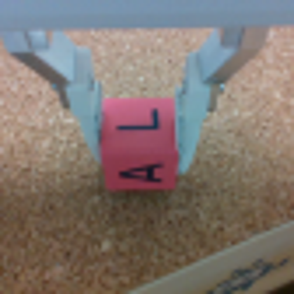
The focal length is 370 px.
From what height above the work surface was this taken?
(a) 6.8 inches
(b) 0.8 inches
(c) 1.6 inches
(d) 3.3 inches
(a)
